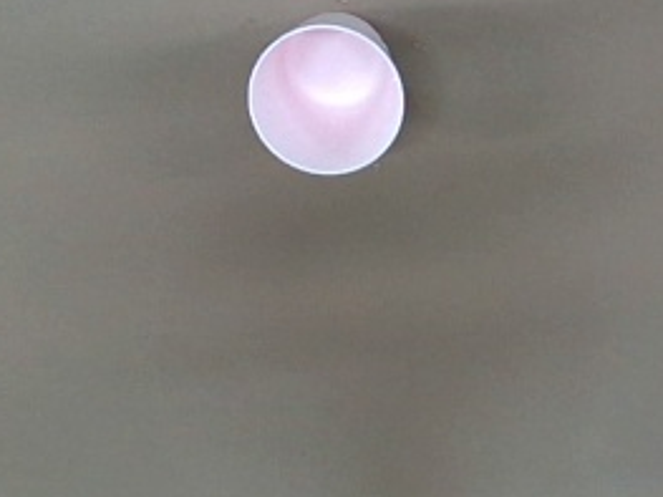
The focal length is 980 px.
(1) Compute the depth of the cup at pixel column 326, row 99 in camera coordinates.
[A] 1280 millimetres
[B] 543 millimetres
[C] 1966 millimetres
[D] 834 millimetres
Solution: [B]
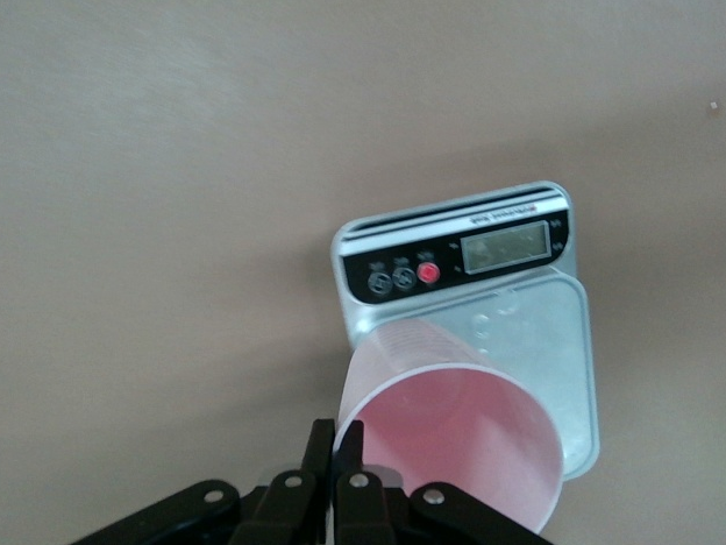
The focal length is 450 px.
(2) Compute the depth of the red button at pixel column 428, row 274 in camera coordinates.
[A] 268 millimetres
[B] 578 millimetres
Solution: [A]
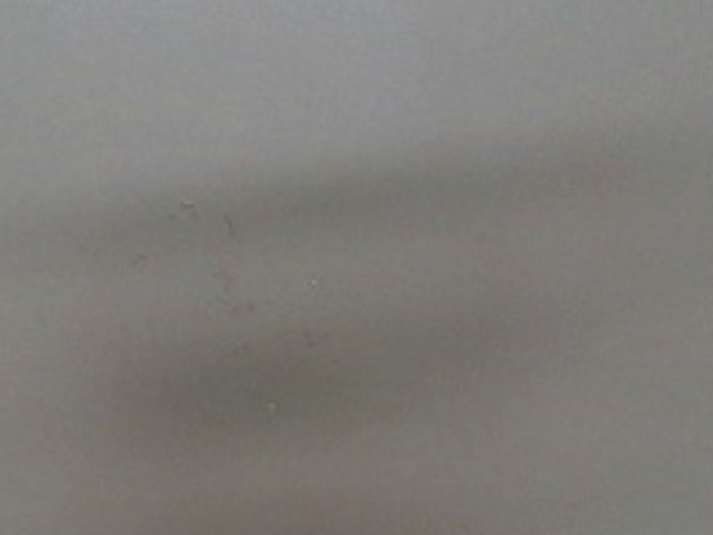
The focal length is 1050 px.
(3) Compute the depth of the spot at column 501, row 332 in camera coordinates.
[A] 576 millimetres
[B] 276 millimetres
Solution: [A]
